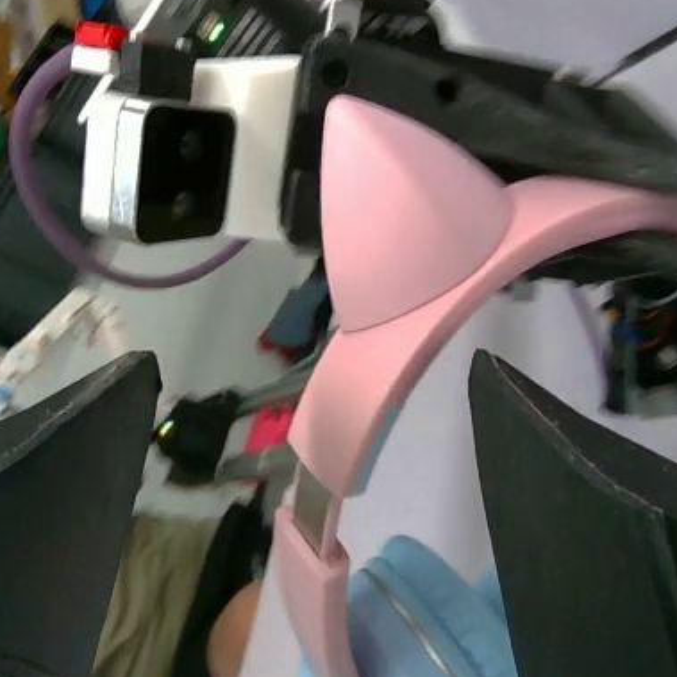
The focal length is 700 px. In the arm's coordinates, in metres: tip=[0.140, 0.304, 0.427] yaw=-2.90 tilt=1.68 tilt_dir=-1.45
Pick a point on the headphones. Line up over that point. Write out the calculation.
Headphones: pixel (420, 211)
Spot straight below the gripper: (364, 391)
Gap right in the image ≈ 0.030 m
Gap up in the image ≈ 0.027 m
Image right, in the arm's axes = (cos(yaw), sin(yaw)) = (cos(-2.90), sin(-2.90)) = (-0.971, -0.239)
Image up, in the arm's axes = (-sin(yaw), cos(yaw)) = (0.239, -0.971)
Move = gap right * image right + gap up * image up = 0.030 * (-0.971, -0.239) + 0.027 * (0.239, -0.971) = (-0.023, -0.033) m
Target = tip + move = (0.140, 0.304) + (-0.023, -0.033) = (0.117, 0.271) m
Distance to move = sqrt((-0.023)^2 + (-0.033)^2) = 0.040 m
Already lined up (within 0.02 m)? 0.040 >= 0.02, so no
